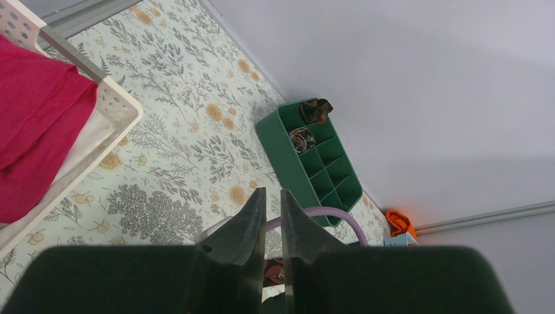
> Estimate depth: the spot at pixel (294, 13).
~67.0 cm
> From where the camera is, is the spot at pixel (391, 42) the more distant one compared to the spot at pixel (347, 177)? True or false?
false
> Taking the spot at pixel (77, 40) as the reference, how far behind it is the spot at pixel (516, 267) in depth?
~41.6 cm
> The spot at pixel (62, 161) vs the spot at pixel (369, 33): is the first one nearer the camera? True or false?
true
> How far are the spot at pixel (62, 161) and the spot at pixel (369, 33) from each other?
~64.6 cm
> What distance is there between the spot at pixel (391, 42) and the spot at pixel (347, 177)?
~35.7 cm
> Give me the direct distance from the spot at pixel (77, 40) to the spot at pixel (294, 13).
~45.6 cm
